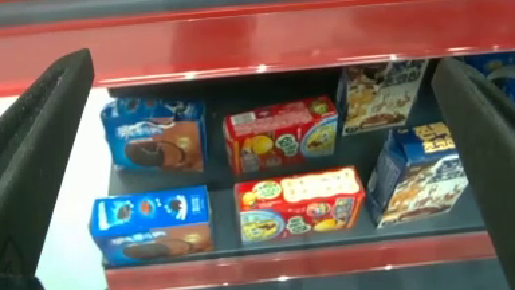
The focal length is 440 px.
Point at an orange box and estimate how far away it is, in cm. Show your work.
Pixel: (295, 204)
Endpoints: (239, 213), (364, 195)
Apparent size = √((364 − 239)² + (213 − 195)²) = 126 px
Real size ≈ 13.9 cm
Depth = focal length × real size / apparent size = 440 × 13.9 / 126 = 48.5 cm
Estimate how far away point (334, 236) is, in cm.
51.7
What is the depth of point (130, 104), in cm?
55.1
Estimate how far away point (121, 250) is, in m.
0.488
